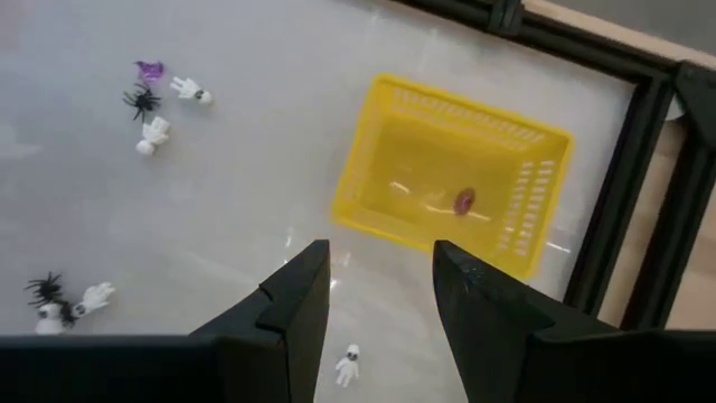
the tiny white skeleton near <349, 361> lateral position vs fingertips (centimetres; count right as positive): -1.7
tool tip to the tiny white skeleton near <349, 361> along axis (centimetres): 15.0
